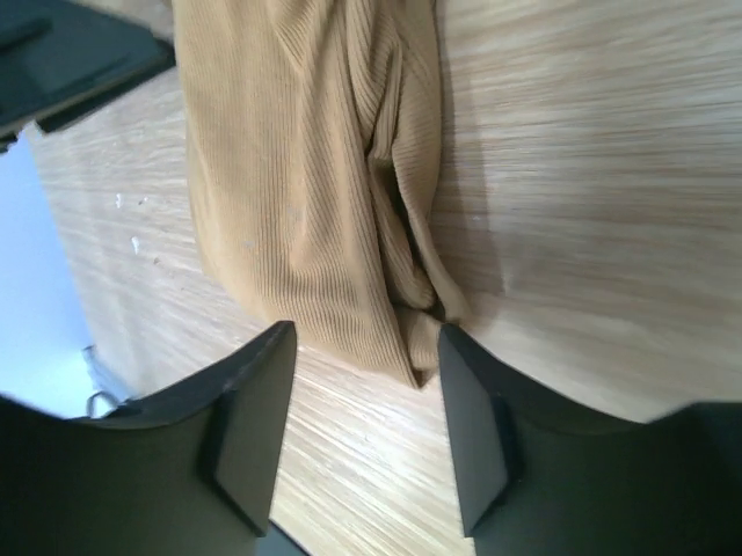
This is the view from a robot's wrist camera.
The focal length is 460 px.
| fingertips → the ribbed cloth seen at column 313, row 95 (inches) | 3.0 |
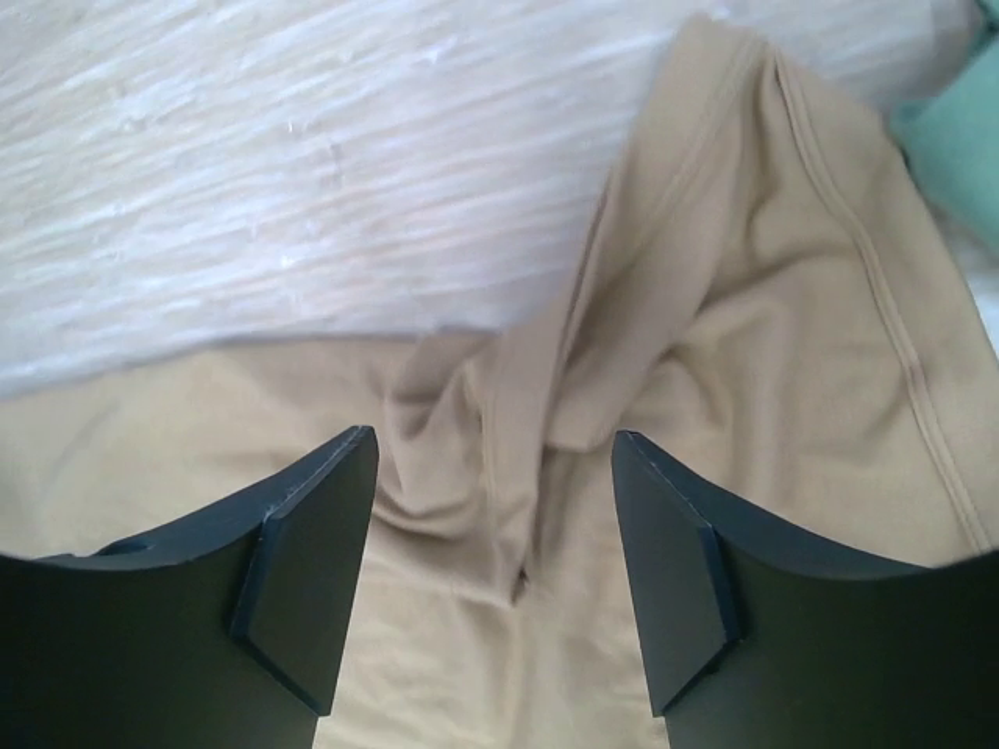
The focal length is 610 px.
| fingertips → the green cloth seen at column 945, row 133 (inches) | 5.2 |
